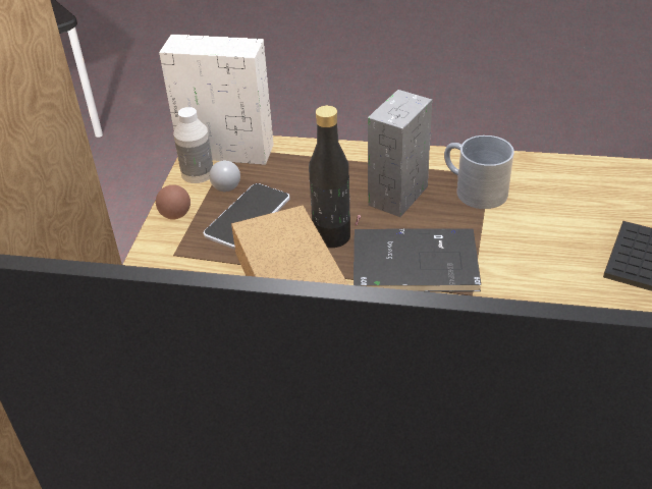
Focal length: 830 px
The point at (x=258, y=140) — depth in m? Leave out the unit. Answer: 1.44
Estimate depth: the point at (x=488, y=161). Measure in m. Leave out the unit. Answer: 1.39
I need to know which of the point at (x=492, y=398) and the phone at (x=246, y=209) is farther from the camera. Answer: phone at (x=246, y=209)
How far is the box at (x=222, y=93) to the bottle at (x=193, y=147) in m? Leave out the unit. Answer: 0.10
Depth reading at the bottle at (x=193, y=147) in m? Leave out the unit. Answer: 1.39
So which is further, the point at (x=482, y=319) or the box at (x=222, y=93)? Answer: box at (x=222, y=93)
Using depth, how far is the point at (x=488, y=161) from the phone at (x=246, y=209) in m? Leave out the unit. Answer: 0.41
